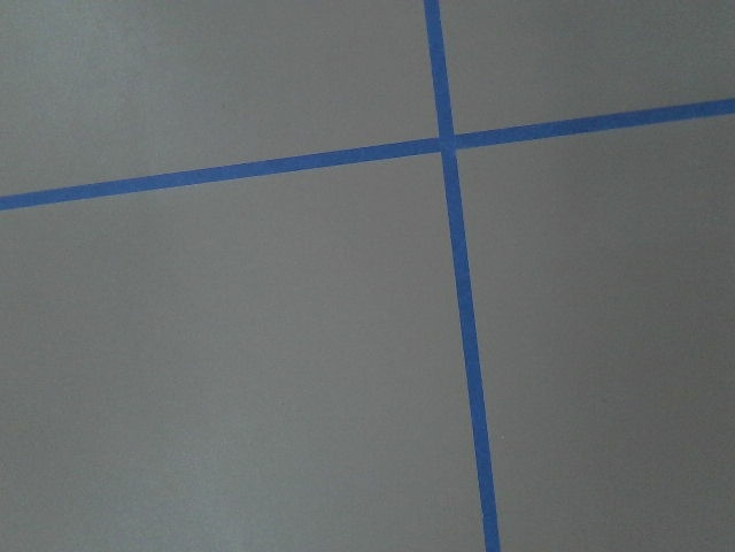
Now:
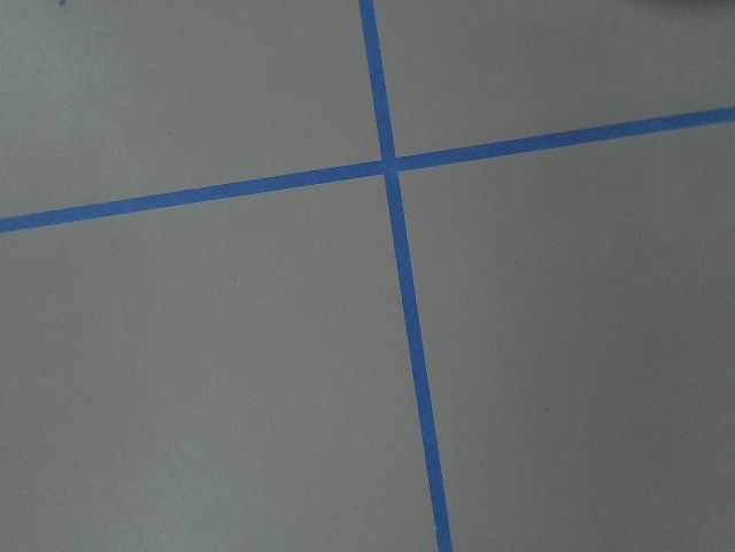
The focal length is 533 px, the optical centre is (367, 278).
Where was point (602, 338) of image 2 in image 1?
[666, 329]
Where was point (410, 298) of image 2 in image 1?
[464, 281]
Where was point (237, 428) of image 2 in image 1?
[283, 407]
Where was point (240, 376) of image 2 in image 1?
[288, 355]
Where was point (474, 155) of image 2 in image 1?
[537, 134]
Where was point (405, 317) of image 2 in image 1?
[459, 301]
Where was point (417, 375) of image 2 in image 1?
[469, 360]
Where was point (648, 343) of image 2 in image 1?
[715, 335]
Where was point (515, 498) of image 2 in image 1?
[566, 491]
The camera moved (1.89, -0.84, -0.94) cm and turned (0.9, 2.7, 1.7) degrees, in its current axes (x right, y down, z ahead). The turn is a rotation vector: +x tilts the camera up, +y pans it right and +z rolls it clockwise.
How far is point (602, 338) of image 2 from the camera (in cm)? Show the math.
Same point in image 1: (666, 329)
Lens distortion: small
Without the rotation = (666, 329) rotated by (-0.9, -2.7, -1.7) degrees = (636, 328)
Shift in x = 636 − 602 = 34 px
Pixels from centre = 636 − 367 = 269 px
Depth = (focal length × move right − pixels from centre × move ahead) / shift = (533 × 1.89 − 269 × (-0.94)) / 34 = (1007.37 − (-252.86)) / 34 = 1260.23 / 34 = 37.1 cm
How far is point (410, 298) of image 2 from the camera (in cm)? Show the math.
Same point in image 1: (464, 281)
Lens distortion: small
Without the rotation = (464, 281) rotated by (-0.9, -2.7, -1.7) degrees = (438, 287)
Shift in x = 438 − 410 = 28 px
Pixels from centre = 438 − 367 = 71 px
Depth = (focal length × move right − pixels from centre × move ahead) / shift = (533 × 1.89 − 71 × (-0.94)) / 28 = (1007.37 − (-66.74)) / 28 = 1074.11 / 28 = 38.4 cm
